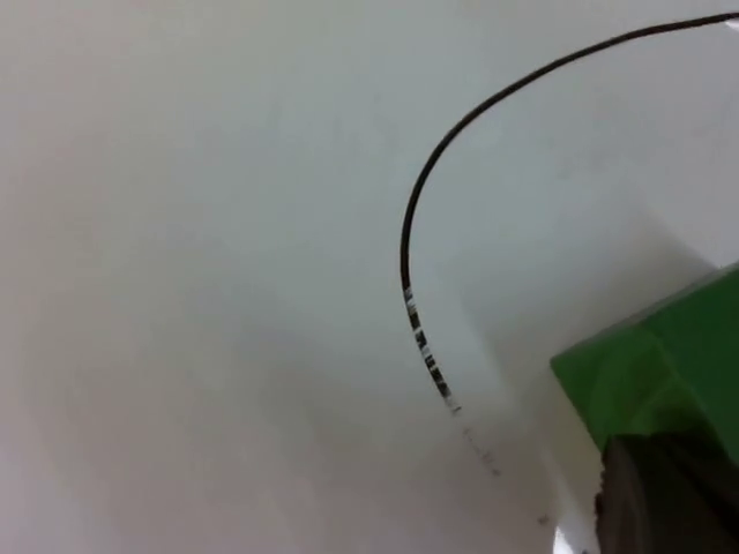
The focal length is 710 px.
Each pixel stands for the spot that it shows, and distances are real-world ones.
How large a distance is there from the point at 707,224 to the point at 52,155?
0.166 meters

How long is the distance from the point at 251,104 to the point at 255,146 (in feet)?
0.039

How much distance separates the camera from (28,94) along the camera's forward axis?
180 mm

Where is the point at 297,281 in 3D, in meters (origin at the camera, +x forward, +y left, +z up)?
(0.171, 0.018, 0.002)

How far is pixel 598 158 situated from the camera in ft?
0.615

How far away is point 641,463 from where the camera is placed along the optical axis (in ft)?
0.342

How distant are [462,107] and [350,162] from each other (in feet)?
0.112

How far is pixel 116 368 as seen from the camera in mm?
162

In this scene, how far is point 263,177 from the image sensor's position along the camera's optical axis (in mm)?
178

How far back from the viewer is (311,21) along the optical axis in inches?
7.59

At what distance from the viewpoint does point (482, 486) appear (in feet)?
0.526

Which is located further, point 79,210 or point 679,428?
point 79,210

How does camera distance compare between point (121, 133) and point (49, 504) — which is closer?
point (49, 504)

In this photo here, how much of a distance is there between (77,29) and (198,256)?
0.071 m

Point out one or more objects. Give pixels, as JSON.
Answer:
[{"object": "green cube", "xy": [654, 365]}]

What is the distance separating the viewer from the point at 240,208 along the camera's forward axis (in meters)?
0.175

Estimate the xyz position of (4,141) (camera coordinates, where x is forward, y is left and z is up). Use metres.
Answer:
(0.176, 0.091, 0.036)

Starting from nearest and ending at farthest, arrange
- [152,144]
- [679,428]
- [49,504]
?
[679,428] → [49,504] → [152,144]
